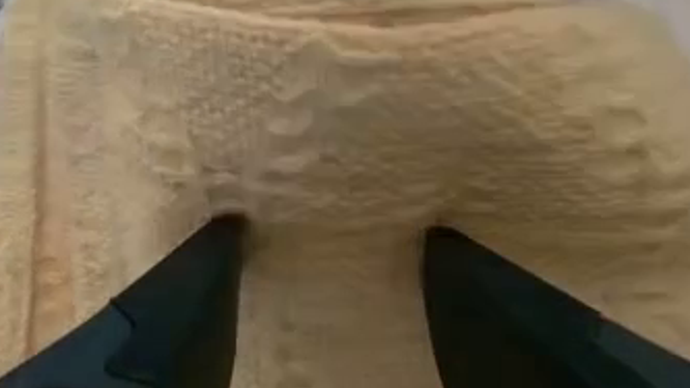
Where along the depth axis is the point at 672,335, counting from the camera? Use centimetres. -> 12.0
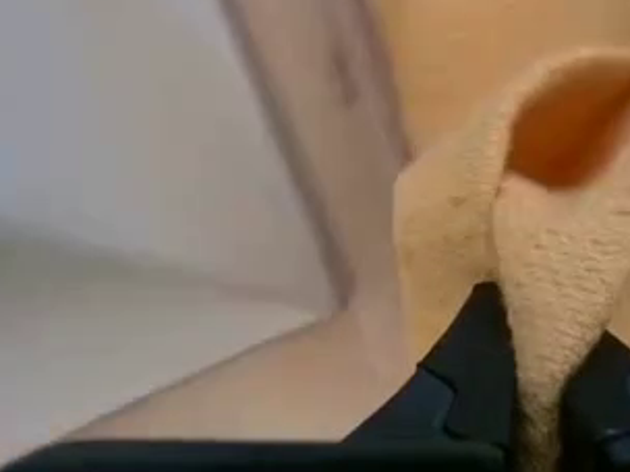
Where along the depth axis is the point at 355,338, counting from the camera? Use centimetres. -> 26.5
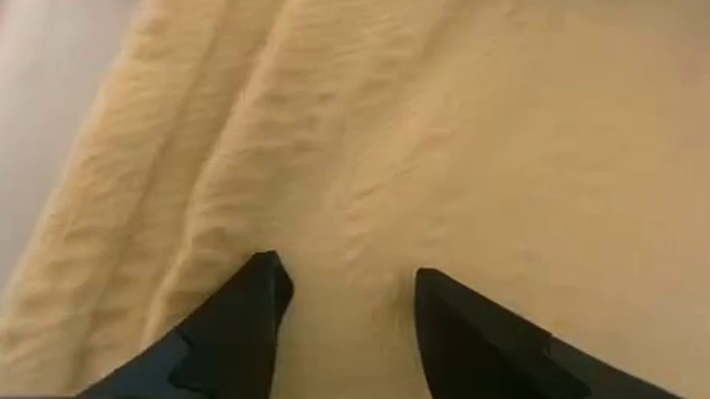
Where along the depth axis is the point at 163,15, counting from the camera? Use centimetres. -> 10.3
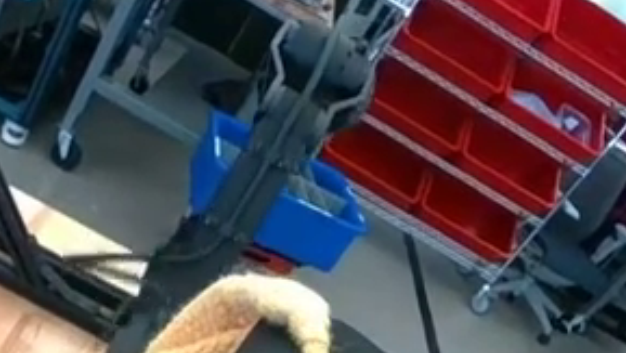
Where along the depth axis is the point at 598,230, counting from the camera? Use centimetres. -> 394.1
